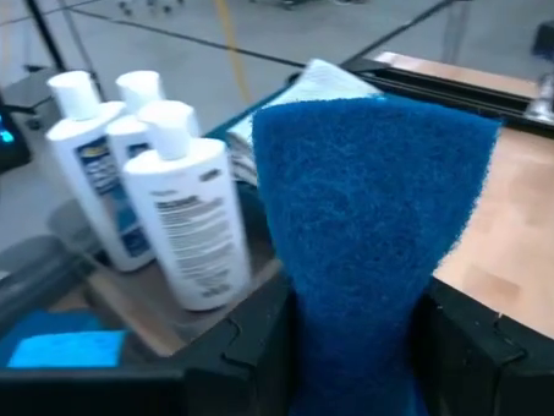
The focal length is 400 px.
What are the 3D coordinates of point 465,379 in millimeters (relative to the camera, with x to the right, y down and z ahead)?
(33, 30, 66)

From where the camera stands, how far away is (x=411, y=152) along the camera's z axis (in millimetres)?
73

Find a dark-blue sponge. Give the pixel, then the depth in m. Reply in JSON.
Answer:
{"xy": [373, 218], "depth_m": 0.077}

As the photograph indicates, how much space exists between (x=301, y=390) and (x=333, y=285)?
29 mm

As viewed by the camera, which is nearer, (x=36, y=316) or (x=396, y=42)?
(x=36, y=316)

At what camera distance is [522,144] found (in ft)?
1.668

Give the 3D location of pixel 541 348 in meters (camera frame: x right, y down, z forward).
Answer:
(0.041, 0.022, 0.058)

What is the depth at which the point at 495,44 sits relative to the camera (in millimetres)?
2913

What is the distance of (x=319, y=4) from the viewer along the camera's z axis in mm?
4092

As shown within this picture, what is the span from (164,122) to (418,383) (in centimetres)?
21.1

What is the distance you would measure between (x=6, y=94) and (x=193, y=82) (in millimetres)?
1124

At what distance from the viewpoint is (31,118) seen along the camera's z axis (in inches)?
98.72

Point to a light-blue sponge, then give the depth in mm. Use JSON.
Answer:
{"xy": [51, 349], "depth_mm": 298}

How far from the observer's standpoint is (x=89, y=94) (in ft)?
1.021

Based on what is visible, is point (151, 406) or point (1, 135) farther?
point (1, 135)

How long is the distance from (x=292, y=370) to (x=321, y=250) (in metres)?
0.031

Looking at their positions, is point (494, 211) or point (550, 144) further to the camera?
point (550, 144)

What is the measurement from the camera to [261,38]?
3405 millimetres

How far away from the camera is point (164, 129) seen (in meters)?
0.249
